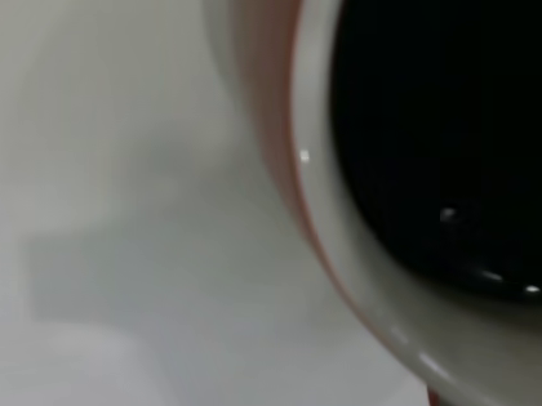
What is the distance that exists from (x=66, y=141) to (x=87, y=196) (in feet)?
0.04

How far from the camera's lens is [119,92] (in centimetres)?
16.7

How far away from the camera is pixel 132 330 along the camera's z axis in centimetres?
18.6

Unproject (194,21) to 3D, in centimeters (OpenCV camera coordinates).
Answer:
(-1.6, -3.7, 16.2)

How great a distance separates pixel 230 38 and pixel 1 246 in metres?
0.07

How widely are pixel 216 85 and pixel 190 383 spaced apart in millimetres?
74

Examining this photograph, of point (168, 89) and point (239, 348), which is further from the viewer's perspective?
point (239, 348)

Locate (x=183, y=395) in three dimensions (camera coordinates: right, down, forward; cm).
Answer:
(-2.1, 4.7, 19.2)

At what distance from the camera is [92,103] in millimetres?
167

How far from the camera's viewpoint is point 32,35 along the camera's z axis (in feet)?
0.53

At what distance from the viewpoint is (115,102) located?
0.549 feet

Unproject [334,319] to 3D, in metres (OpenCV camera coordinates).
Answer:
(0.015, 0.027, 0.186)

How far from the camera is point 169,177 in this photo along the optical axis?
173 millimetres

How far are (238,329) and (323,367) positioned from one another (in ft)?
0.07

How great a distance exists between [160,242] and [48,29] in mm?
52

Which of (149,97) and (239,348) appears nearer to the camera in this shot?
(149,97)

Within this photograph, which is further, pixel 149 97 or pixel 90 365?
pixel 90 365

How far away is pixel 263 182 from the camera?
0.571 ft

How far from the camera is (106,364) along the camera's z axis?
189mm

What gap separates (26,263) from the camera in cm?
18.0
